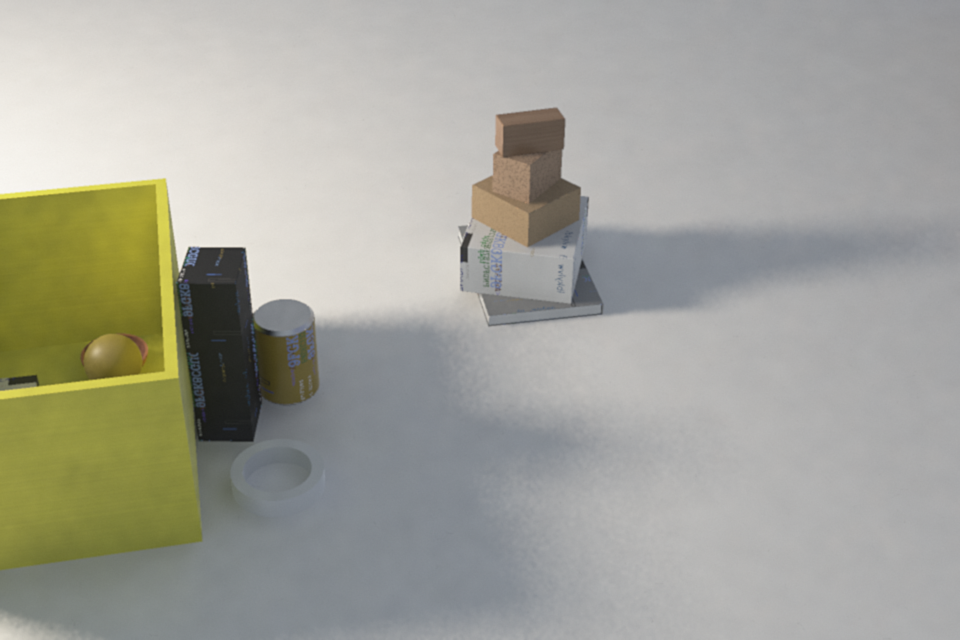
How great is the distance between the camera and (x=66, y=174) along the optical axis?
209.4cm

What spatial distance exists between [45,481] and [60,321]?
394 millimetres

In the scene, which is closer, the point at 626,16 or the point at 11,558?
the point at 11,558

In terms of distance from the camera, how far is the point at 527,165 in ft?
5.676

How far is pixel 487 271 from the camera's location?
1.787 m

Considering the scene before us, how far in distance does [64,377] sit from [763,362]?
867mm

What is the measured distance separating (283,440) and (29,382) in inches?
12.86

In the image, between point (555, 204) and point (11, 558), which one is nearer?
point (11, 558)

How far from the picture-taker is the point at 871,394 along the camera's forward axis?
1.670 m

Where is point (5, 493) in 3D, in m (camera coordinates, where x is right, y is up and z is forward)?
(-0.472, -0.173, 1.361)

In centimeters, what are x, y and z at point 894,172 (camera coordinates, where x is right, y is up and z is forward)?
(64.3, 22.9, 212.5)

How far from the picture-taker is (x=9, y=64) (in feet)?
7.916

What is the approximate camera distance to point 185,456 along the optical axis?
54.46 inches

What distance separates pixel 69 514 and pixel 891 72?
166.5 cm

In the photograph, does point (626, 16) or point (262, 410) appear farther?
point (626, 16)

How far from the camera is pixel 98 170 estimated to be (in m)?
2.106

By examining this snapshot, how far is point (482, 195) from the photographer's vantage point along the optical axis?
179.4 centimetres
